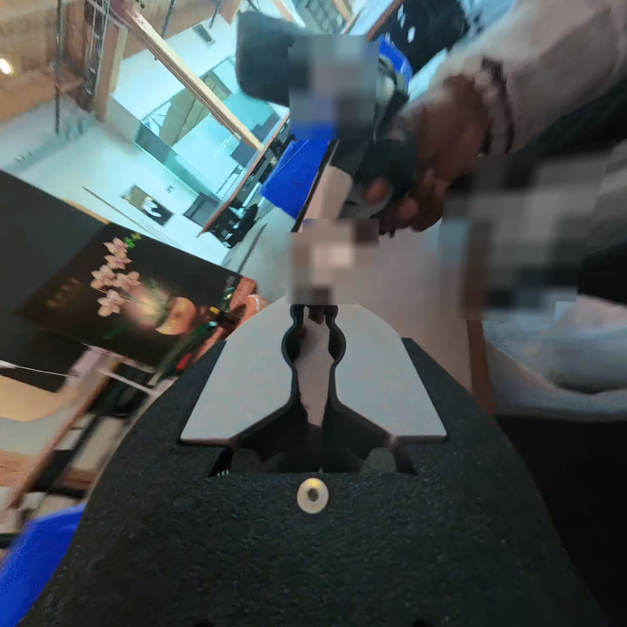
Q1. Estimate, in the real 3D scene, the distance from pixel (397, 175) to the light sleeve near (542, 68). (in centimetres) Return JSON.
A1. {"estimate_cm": 11.7}

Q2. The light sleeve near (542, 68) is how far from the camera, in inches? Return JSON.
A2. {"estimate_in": 6.3}

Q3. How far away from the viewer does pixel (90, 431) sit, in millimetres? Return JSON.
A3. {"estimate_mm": 1435}

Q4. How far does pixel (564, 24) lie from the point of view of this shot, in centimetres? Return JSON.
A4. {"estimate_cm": 15.3}

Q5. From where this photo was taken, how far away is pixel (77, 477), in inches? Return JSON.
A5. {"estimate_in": 79.2}

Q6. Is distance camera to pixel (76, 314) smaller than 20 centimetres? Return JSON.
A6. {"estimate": false}

